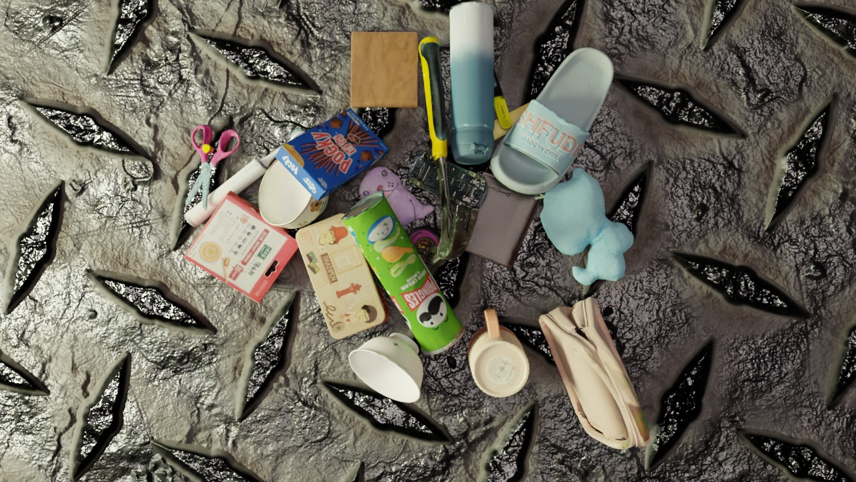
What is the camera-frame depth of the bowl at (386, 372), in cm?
89.8
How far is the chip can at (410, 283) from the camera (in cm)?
86.8
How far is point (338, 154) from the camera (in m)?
0.85
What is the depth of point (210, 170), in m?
0.91
